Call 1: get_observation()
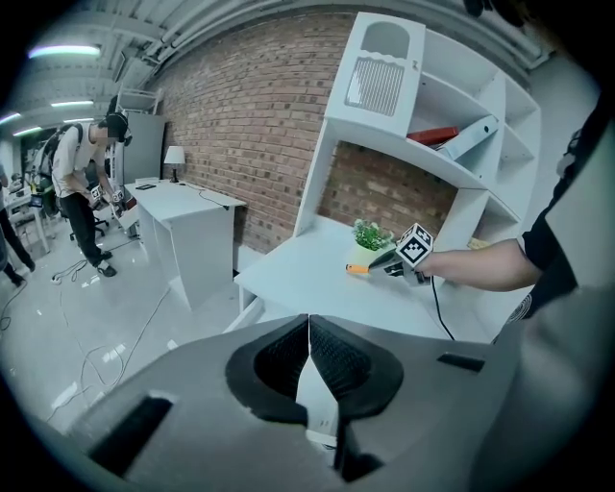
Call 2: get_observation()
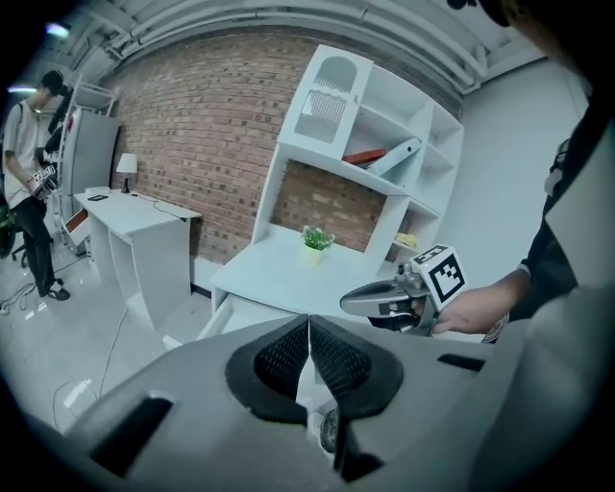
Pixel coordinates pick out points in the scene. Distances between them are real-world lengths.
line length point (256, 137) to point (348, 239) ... 38 in
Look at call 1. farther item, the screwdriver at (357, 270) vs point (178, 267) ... point (178, 267)
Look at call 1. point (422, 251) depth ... 12 in
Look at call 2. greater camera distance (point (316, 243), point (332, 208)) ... point (332, 208)
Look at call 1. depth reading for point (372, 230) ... 22 in
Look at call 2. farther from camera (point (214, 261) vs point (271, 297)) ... point (214, 261)
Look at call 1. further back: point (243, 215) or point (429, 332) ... point (243, 215)
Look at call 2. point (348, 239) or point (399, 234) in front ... point (399, 234)
